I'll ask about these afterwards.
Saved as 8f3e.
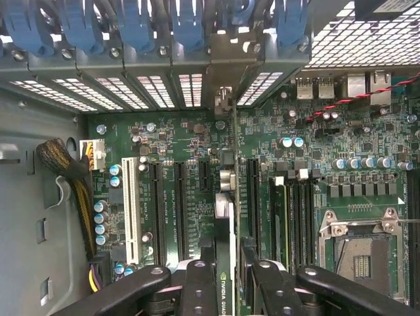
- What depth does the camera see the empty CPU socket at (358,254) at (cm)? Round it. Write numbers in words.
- Twenty-two centimetres
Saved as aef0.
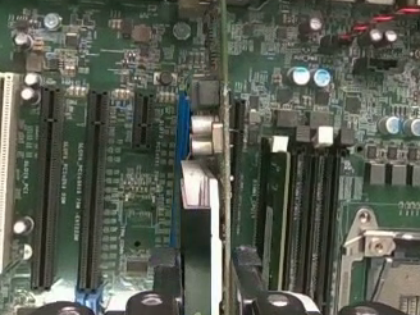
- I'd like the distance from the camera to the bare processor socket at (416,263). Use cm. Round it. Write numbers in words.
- Twenty-five centimetres
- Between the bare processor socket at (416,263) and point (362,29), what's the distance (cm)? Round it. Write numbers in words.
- Twelve centimetres
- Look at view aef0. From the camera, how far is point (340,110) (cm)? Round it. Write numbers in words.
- Twenty-four centimetres
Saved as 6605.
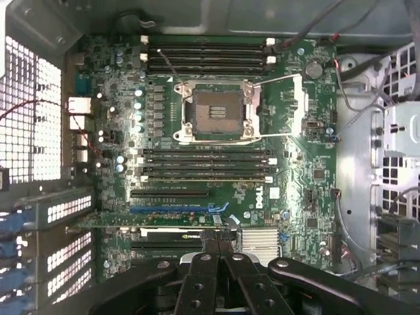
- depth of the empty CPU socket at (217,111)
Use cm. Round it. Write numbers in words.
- Thirty centimetres
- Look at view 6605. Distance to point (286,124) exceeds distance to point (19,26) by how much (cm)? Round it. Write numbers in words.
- Eleven centimetres
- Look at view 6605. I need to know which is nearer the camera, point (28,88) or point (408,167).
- Point (28,88)
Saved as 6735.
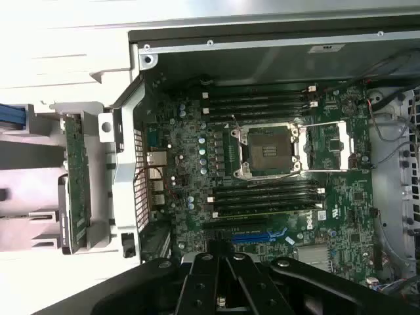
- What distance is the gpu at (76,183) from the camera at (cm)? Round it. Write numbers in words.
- Thirty centimetres
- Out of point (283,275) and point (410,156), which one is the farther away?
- Point (410,156)
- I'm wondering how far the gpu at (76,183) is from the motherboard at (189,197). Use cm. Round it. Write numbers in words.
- Fourteen centimetres
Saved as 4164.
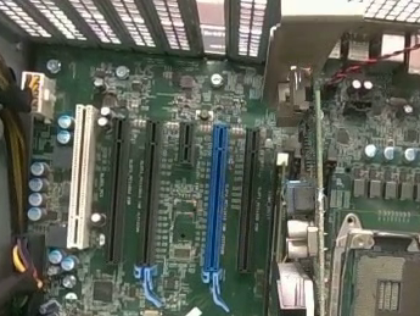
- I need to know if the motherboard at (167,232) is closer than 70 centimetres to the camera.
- Yep
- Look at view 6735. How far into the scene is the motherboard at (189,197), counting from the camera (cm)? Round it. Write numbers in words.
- Thirty-four centimetres
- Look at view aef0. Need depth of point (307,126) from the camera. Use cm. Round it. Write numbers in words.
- Twenty-four centimetres
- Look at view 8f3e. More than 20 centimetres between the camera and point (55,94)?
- Nope
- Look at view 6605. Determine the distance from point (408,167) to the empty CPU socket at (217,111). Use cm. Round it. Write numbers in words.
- Twenty-two centimetres
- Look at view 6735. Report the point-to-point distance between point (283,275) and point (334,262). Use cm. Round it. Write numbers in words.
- Thirty-two centimetres
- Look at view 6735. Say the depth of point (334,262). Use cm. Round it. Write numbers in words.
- Thirty-six centimetres
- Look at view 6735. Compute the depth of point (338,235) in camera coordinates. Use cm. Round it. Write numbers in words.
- Thirty-six centimetres
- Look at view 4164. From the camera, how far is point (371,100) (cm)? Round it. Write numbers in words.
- Thirty centimetres
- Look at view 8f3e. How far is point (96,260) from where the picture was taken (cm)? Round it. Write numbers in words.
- Twenty centimetres
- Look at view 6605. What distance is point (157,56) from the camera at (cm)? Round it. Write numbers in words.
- Thirty centimetres
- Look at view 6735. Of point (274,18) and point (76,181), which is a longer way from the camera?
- Point (76,181)
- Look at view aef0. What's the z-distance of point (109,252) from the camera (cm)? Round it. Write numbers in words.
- Twenty-three centimetres
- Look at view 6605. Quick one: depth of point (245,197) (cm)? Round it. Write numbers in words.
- Thirty-one centimetres
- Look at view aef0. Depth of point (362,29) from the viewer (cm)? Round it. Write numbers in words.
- Twenty-one centimetres
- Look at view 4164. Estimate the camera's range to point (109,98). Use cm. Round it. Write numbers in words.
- Thirty-one centimetres
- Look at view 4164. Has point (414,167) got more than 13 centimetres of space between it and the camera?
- Yep
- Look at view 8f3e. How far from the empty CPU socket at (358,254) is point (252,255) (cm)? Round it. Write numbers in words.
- Sixteen centimetres
